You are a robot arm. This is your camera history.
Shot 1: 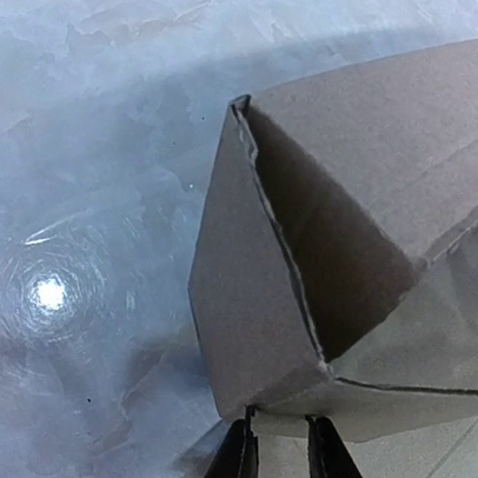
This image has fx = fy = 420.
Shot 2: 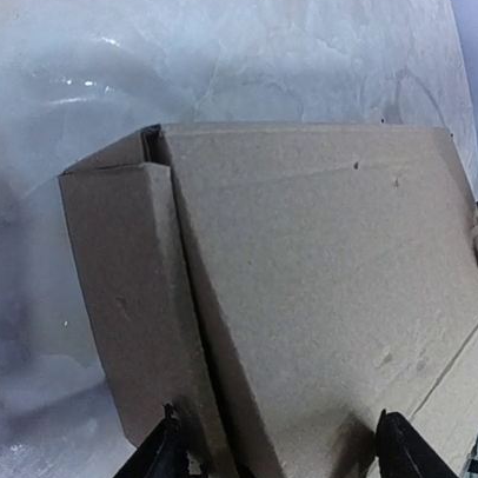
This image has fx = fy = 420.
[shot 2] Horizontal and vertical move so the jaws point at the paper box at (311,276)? Right by 0.007 m and up by 0.034 m
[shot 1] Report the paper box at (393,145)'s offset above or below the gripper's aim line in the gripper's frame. Up by 0.066 m
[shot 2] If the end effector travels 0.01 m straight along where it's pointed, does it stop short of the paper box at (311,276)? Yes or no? Yes
